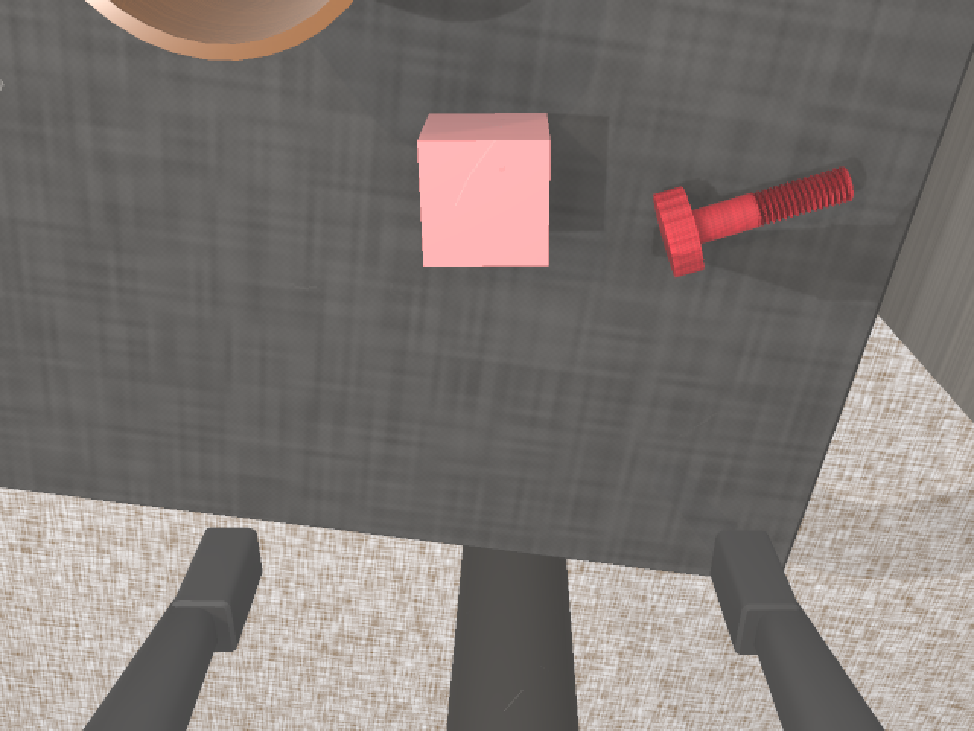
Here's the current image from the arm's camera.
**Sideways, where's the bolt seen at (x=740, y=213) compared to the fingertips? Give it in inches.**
Close to 2.7 inches to the right.

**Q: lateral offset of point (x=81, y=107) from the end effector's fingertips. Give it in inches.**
Estimate: 4.5 inches to the left.

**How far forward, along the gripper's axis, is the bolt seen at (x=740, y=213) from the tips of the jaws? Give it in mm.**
135 millimetres from the fingertips.

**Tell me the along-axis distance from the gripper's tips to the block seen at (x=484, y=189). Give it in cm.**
12.1 centimetres forward.

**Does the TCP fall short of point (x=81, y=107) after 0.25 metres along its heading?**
Nope

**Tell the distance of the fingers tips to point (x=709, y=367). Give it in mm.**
174 millimetres away.

